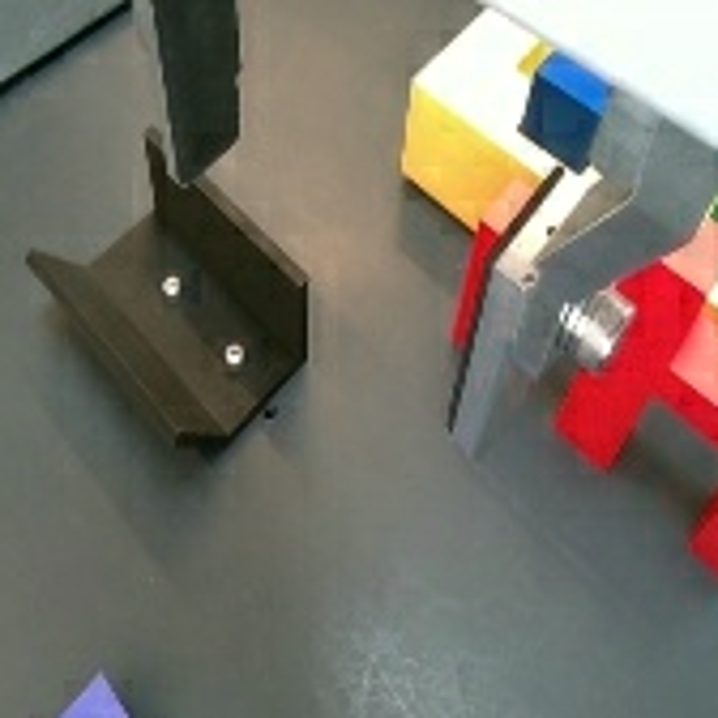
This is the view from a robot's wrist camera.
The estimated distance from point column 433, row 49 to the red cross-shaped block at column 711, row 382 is 28.2cm.
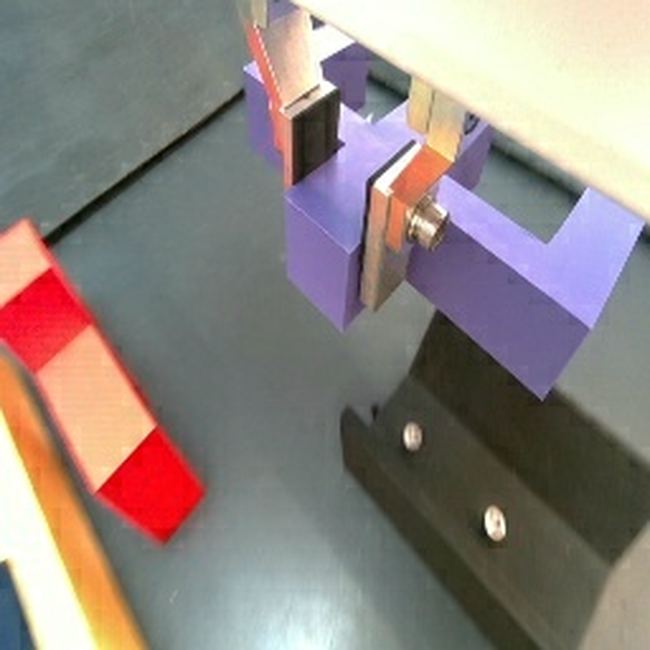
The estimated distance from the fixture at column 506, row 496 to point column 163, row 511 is 17.6cm.
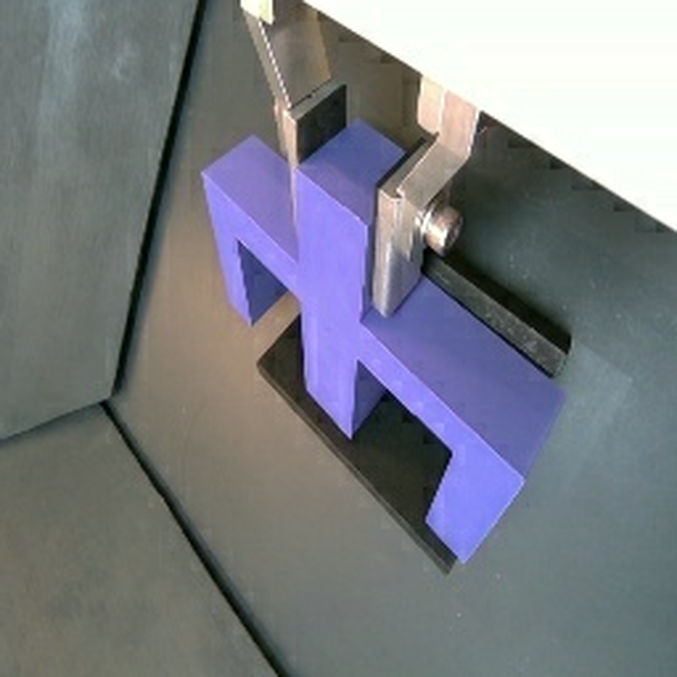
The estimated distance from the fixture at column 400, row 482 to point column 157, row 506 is 21.9cm.
